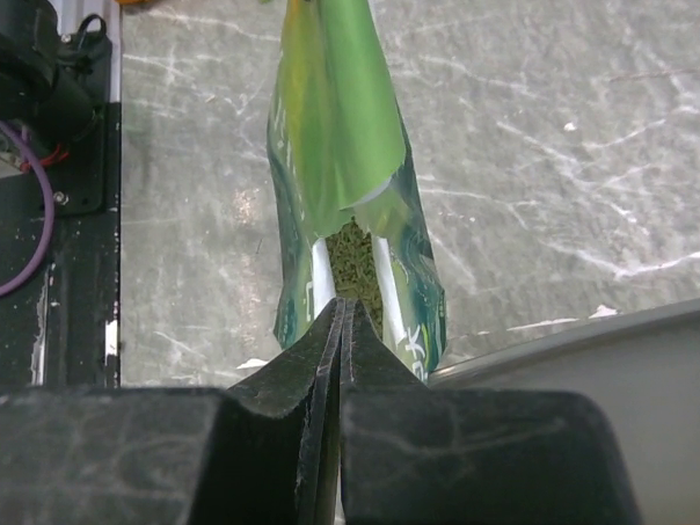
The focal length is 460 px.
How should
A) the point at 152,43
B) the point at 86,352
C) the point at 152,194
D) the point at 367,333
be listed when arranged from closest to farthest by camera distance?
the point at 367,333, the point at 86,352, the point at 152,194, the point at 152,43

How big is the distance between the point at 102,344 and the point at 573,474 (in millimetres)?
437

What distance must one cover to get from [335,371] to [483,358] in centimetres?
30.0

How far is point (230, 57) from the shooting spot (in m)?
0.46

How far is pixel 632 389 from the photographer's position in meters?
0.36

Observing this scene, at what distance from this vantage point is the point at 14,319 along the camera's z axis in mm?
404

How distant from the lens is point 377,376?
0.09m

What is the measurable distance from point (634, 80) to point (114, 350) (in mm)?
548

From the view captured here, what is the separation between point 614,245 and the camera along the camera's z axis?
395mm

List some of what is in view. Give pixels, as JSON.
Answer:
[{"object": "clean litter", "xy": [354, 261]}]

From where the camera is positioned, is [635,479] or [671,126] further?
[671,126]

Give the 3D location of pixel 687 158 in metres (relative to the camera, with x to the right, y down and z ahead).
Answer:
(0.316, -0.097, 0.411)

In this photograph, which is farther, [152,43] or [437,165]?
[152,43]

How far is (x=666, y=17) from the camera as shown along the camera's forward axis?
449 millimetres

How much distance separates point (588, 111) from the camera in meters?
0.43

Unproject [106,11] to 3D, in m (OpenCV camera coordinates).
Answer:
(-0.260, -0.269, 0.484)

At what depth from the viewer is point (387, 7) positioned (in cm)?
46.9

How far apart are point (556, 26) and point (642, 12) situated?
3.58 inches
